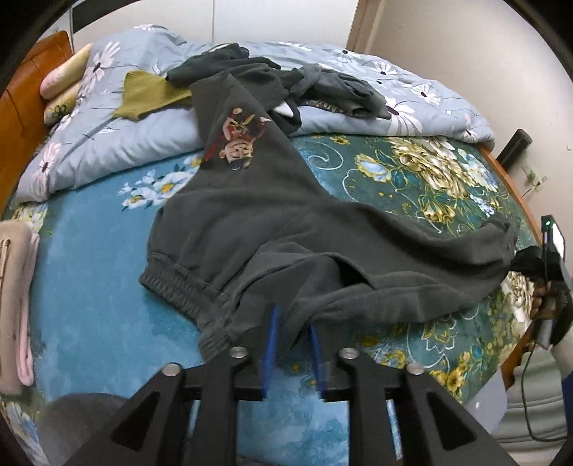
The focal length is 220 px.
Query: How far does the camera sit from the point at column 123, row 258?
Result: approximately 26.8 centimeters
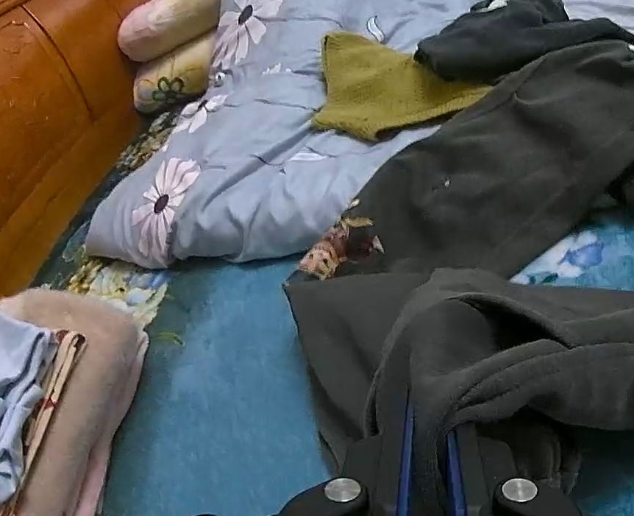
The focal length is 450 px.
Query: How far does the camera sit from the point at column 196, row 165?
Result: approximately 62.9 centimeters
